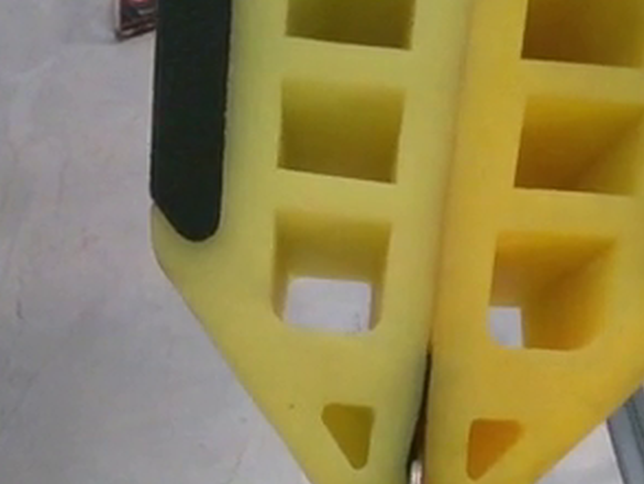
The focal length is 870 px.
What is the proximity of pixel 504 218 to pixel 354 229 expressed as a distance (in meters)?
0.013

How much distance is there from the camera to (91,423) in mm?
331

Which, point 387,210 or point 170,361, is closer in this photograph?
point 387,210

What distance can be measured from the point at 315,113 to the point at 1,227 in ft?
1.212

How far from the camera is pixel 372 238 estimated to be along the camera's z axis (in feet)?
0.254

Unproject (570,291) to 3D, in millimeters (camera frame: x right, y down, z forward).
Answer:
(25, 5, 84)

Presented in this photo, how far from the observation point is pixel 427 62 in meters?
0.072

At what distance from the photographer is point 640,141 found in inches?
2.87

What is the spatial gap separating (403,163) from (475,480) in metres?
0.029

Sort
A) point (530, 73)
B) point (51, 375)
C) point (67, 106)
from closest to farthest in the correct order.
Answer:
point (530, 73) → point (51, 375) → point (67, 106)

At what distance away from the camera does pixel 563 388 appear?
0.248 feet

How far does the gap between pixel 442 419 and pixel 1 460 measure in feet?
0.918

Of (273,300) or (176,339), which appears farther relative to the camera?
(176,339)

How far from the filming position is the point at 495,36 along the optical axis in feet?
0.235

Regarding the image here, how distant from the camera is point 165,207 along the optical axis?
75 millimetres

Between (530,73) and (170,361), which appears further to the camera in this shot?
(170,361)

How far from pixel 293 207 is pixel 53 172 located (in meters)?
0.400

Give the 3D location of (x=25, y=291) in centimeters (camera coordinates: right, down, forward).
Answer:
(-13.1, 2.2, 38.3)

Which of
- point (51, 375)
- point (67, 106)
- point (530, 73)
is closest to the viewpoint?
point (530, 73)

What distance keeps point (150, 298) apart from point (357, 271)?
1.007 ft

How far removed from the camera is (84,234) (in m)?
0.414

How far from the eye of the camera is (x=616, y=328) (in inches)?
2.95

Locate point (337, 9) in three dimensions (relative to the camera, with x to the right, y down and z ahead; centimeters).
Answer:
(0.1, -2.1, 8.1)
